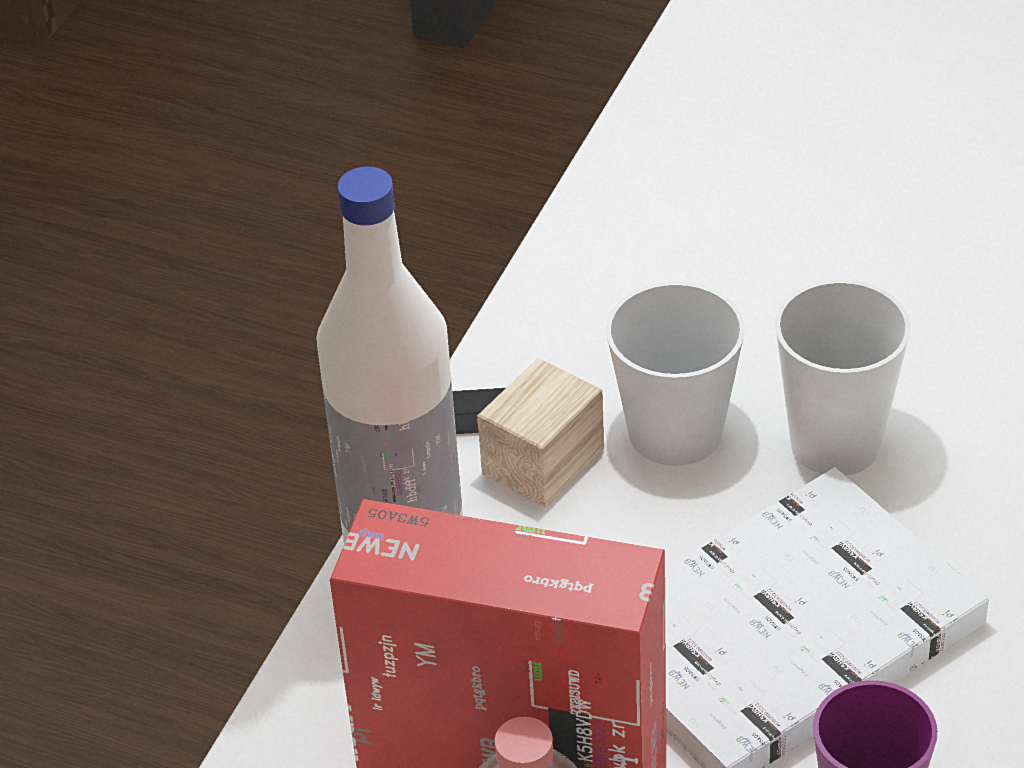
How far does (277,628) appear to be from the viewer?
270.7cm

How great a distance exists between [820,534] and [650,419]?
0.433 ft

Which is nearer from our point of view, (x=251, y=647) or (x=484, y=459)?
(x=484, y=459)

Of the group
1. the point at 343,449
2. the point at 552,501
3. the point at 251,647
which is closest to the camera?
the point at 343,449

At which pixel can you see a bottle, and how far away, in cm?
[385, 368], 151.4 cm

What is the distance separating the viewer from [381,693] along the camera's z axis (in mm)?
1455

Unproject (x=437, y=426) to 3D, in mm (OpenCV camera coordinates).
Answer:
(-44, 25, 1562)

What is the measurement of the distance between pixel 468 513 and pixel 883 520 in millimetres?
262

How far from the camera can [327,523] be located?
2806 millimetres

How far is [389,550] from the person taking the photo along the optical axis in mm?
1408

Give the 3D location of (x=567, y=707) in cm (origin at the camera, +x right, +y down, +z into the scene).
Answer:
(3.0, 17.3, 142.0)

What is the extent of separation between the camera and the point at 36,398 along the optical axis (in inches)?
116.52

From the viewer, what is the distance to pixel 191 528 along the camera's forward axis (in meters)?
2.810

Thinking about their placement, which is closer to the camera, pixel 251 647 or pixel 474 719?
pixel 474 719

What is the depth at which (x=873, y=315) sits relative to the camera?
1680mm

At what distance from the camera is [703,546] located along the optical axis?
1634mm

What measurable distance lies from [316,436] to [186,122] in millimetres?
581

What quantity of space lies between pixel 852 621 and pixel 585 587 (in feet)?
0.865
